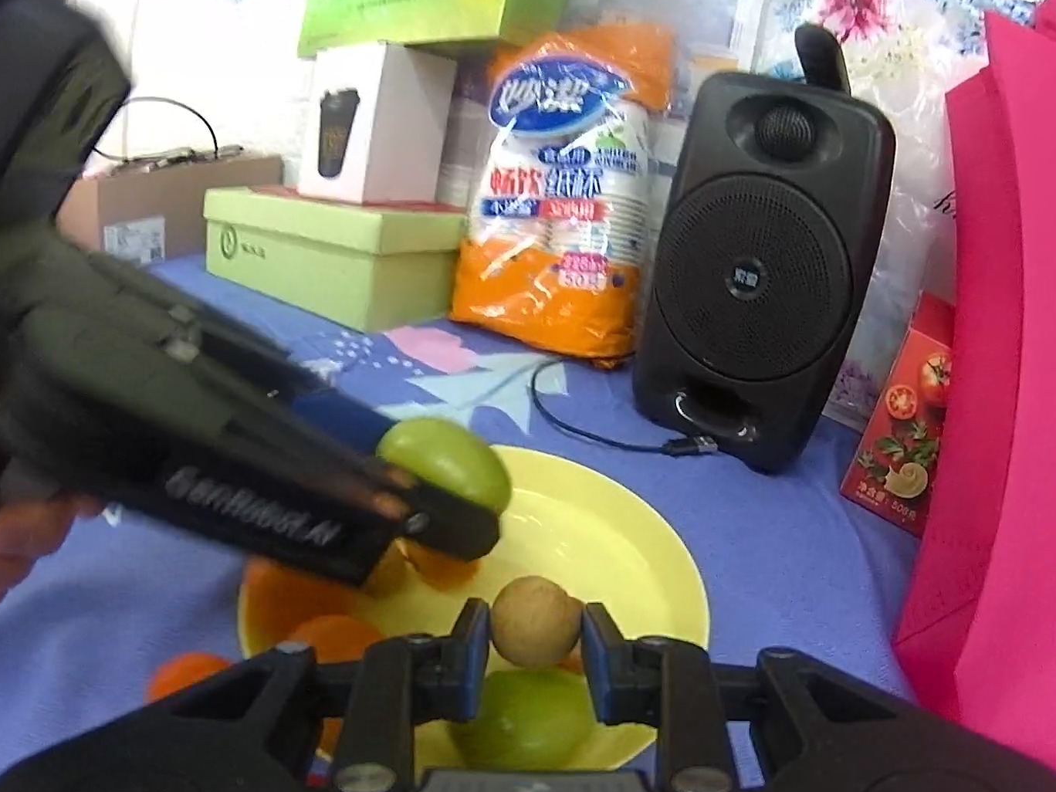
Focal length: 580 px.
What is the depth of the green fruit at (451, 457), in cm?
18.8
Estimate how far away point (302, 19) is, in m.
0.414
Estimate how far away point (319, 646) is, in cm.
16.0
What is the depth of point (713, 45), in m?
0.328
